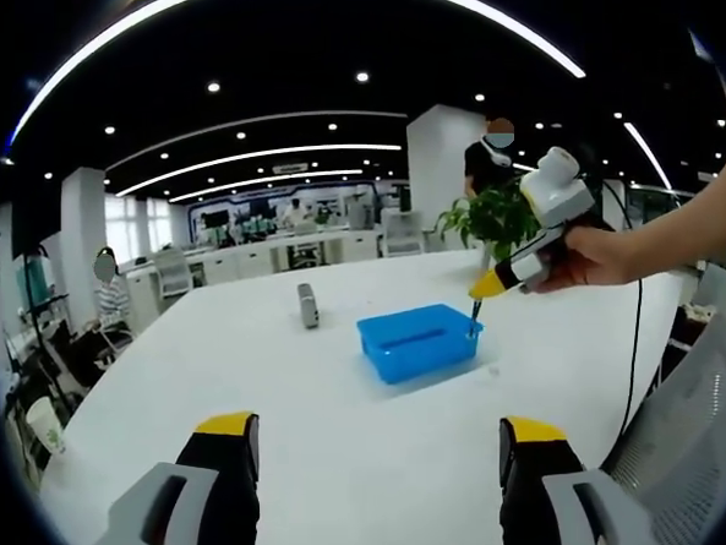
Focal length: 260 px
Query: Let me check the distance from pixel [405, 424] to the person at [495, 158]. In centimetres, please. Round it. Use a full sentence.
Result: The direct distance between pixel [405, 424] and the person at [495, 158] works out to 173 centimeters.
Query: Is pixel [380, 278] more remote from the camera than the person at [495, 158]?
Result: no
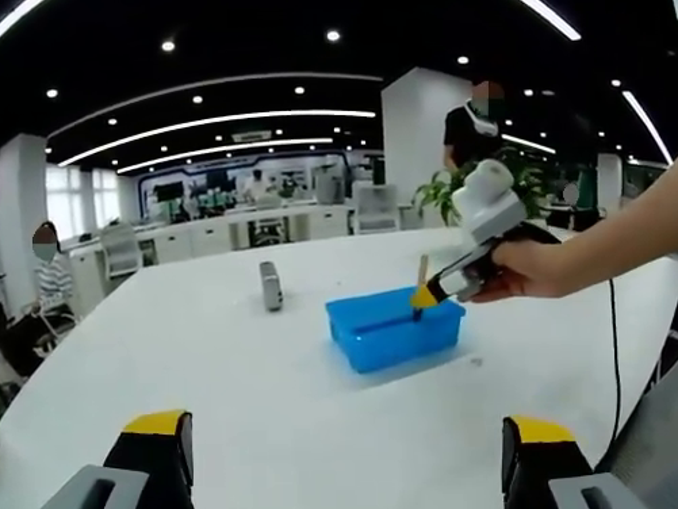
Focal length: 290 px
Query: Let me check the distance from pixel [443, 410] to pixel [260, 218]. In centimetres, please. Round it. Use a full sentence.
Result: The direct distance between pixel [443, 410] and pixel [260, 218] works out to 300 centimeters.
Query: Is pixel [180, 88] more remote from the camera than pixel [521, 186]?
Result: yes
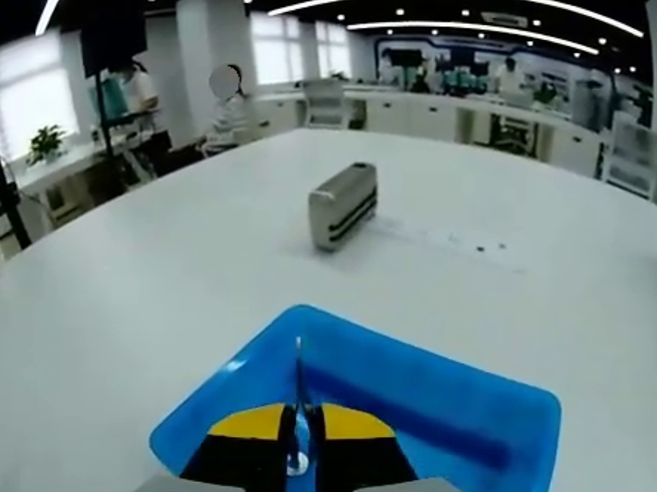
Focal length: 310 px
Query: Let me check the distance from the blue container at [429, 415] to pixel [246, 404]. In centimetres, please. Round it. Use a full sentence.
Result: The direct distance between the blue container at [429, 415] and pixel [246, 404] works out to 11 centimeters.
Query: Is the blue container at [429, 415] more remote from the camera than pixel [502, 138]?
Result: no
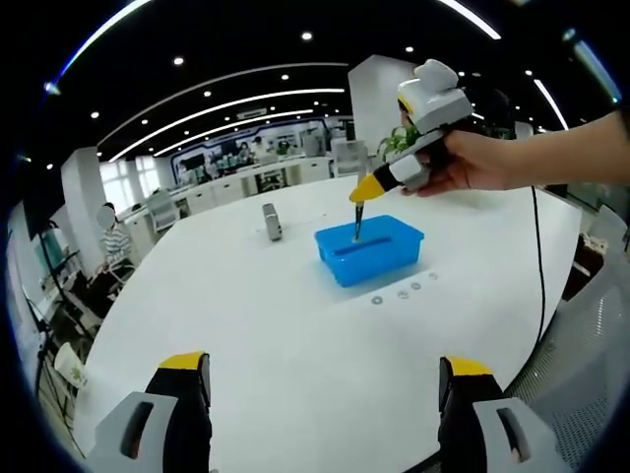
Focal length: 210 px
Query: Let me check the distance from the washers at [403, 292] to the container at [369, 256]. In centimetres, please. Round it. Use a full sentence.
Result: The direct distance between the washers at [403, 292] and the container at [369, 256] works out to 7 centimeters.
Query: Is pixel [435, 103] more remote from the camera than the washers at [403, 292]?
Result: no
